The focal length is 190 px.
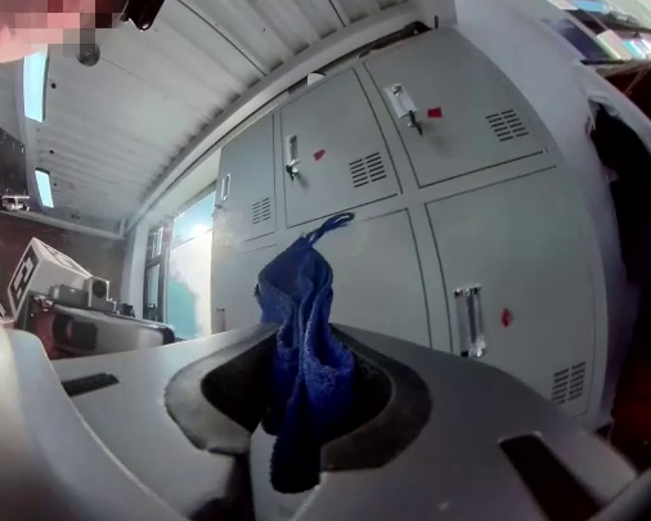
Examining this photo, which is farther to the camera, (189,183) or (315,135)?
(189,183)

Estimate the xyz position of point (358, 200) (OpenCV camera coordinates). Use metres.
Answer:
(0.066, -0.118, 0.369)

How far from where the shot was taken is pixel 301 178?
43.9 centimetres

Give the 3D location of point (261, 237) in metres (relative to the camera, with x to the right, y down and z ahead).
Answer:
(-0.163, -0.058, 0.478)

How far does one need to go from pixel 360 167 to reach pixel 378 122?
117mm

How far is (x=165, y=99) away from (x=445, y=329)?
2277 mm

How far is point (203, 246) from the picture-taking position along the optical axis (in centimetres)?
206.6

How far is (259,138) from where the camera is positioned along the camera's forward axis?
53.9cm

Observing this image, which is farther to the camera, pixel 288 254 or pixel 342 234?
pixel 342 234

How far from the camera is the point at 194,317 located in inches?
80.63

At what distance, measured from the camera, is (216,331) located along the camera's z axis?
0.525 metres

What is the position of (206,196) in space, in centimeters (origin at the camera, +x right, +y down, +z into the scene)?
(-147.2, -77.3, 205.5)

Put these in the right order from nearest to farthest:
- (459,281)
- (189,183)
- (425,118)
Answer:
(459,281), (425,118), (189,183)

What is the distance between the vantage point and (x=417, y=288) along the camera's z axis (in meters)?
0.307

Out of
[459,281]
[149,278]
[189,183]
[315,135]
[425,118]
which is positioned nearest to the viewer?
[459,281]

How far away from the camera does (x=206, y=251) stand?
6.661 ft

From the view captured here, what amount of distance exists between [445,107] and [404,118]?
90 mm

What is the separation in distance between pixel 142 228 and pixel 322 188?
13.841 ft

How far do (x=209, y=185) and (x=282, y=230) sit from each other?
2189 millimetres

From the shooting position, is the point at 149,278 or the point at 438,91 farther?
the point at 149,278

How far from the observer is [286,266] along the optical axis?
0.125 m

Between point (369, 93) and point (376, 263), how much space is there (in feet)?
1.337

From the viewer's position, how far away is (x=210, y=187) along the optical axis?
198.6cm
